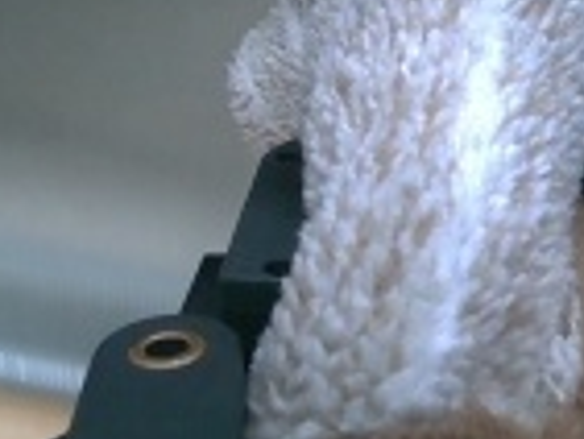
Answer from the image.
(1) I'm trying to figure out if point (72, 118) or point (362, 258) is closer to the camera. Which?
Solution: Point (362, 258)
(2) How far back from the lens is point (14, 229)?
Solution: 23.9 centimetres
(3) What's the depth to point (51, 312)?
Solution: 22.1 centimetres
